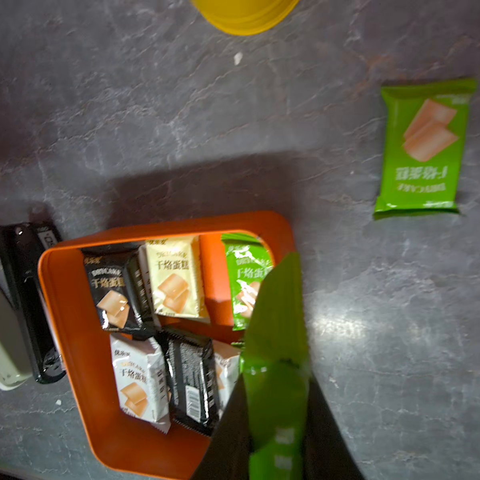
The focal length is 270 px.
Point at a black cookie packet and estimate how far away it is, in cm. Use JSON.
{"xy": [189, 352], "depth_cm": 21.7}
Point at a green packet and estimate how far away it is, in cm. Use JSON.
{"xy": [429, 109], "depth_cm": 16.0}
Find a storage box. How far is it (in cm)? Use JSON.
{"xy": [130, 447], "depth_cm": 23.9}
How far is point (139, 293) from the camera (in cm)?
22.1
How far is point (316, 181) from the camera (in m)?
0.199
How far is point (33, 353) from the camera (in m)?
0.257
